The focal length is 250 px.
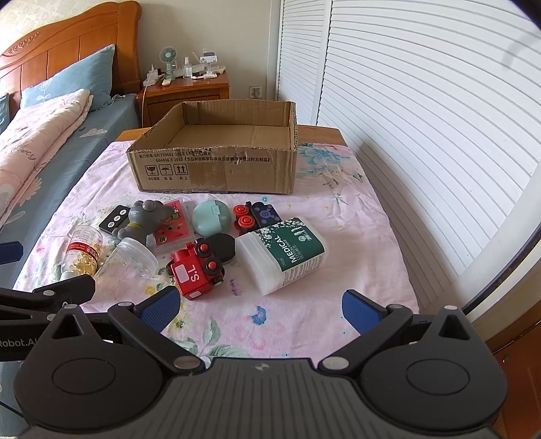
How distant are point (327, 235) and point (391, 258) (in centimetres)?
9.0

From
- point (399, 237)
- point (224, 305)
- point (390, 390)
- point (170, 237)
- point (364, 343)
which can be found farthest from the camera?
point (399, 237)

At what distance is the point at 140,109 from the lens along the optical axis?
1074mm

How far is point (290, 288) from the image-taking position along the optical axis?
266mm

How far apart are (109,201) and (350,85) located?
0.67m

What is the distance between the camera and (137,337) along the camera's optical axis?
65 millimetres

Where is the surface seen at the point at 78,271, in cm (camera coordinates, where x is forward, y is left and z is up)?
(23.5, 21.2, -4.7)

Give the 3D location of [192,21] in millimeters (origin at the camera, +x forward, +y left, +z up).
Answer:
(1061, 408, 1247)

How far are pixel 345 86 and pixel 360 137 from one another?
174mm

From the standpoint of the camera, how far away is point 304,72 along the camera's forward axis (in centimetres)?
96.9

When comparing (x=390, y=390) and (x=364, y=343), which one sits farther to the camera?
(x=364, y=343)

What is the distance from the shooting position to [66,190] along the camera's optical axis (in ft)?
1.78

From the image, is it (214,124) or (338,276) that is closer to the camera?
(338,276)

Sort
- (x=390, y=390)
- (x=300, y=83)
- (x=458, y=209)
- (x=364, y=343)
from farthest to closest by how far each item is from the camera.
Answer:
(x=300, y=83) > (x=458, y=209) > (x=364, y=343) > (x=390, y=390)

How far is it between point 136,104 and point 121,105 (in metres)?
0.10

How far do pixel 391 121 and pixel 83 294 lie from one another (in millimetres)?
605

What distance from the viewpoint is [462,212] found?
1.064 feet

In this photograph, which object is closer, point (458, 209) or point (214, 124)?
point (458, 209)

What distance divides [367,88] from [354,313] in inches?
24.36

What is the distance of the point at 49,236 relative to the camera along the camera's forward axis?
12.20 inches

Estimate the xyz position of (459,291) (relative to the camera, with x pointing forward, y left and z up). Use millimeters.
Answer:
(336, -350, -106)

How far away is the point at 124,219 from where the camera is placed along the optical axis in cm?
32.7

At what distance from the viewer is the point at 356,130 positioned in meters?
0.63
